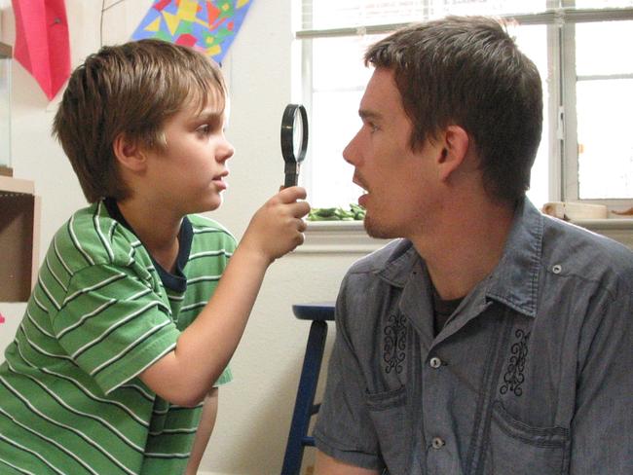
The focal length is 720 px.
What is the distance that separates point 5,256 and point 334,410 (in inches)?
33.4

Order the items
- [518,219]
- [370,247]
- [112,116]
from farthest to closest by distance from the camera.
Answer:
[370,247]
[112,116]
[518,219]

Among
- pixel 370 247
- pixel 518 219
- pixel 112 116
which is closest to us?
pixel 518 219

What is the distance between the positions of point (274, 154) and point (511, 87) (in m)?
1.29

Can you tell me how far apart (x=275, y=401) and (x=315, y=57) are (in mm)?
1142

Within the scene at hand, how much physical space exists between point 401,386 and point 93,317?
1.45 ft

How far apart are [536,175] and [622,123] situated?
1.01 ft

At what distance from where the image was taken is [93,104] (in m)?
1.18

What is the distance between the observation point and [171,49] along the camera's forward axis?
1232 millimetres

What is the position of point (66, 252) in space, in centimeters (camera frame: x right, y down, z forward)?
(-36, 2, 105)

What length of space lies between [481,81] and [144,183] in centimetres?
56

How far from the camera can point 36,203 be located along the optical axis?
1.51 m

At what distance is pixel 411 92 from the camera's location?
102cm

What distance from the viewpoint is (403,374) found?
1004mm

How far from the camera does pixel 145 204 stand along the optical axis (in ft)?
3.86

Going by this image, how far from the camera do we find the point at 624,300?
2.80 feet

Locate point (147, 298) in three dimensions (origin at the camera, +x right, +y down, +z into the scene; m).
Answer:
(-0.24, 0.09, 1.03)

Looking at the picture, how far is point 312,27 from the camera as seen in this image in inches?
92.9

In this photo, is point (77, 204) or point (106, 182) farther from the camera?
point (77, 204)

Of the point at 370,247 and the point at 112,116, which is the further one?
the point at 370,247

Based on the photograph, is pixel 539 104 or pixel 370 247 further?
pixel 370 247

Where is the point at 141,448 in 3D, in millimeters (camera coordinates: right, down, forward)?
(-258, 311, 1063)

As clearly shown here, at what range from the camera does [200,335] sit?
39.9 inches
